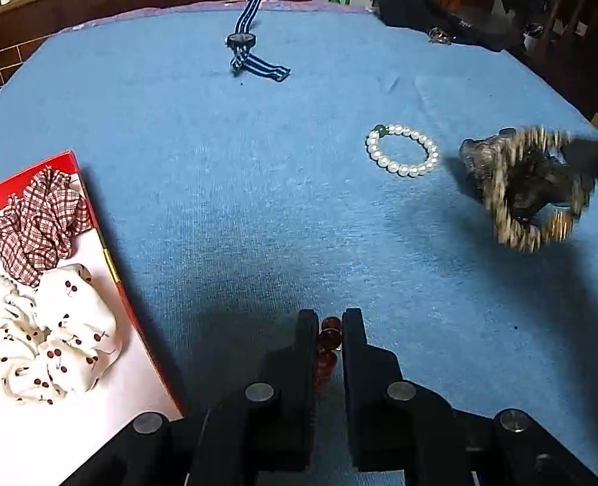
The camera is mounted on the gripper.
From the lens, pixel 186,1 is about 642 mm away.
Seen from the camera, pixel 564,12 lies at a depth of 1993 mm.
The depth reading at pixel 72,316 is 148 mm.
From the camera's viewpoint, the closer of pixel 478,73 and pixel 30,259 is pixel 30,259.
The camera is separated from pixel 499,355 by 191 mm.
